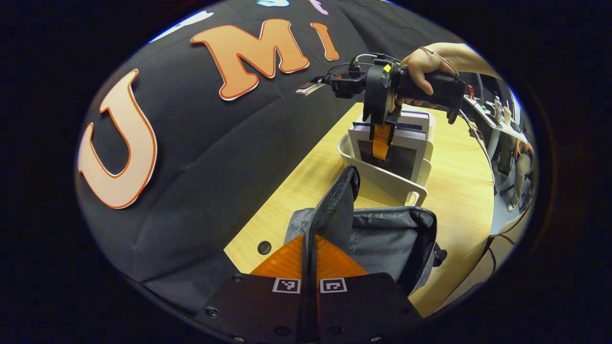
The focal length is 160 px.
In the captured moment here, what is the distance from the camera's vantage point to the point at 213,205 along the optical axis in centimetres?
39.4

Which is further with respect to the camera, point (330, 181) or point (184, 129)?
point (330, 181)

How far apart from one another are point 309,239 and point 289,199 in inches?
17.04

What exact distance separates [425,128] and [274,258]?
0.374m

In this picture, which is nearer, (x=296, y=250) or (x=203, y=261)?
(x=296, y=250)

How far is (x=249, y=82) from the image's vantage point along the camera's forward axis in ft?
1.025

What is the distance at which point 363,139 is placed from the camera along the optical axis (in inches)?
11.62

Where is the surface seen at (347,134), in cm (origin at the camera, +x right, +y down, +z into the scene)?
(10.5, -11.6, 36.1)

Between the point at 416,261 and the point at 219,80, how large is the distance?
2.125ft

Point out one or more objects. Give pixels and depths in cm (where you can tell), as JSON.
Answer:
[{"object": "book", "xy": [406, 157], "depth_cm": 24.6}, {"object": "schoolbag", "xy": [397, 233], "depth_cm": 27.8}, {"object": "white bookshelf", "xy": [382, 179], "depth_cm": 31.5}, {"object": "wooden table", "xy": [459, 190]}]

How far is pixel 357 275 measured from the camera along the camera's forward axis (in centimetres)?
6.9

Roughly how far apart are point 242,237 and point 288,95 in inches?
23.45

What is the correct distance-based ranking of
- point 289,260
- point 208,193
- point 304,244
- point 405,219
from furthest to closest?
point 208,193 > point 405,219 > point 304,244 > point 289,260

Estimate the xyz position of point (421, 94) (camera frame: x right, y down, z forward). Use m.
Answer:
(0.160, -0.128, 0.135)

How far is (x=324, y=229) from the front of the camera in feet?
0.461

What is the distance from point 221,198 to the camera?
16.03 inches

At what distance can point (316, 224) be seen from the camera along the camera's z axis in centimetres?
13.3

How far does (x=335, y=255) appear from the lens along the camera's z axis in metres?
0.097
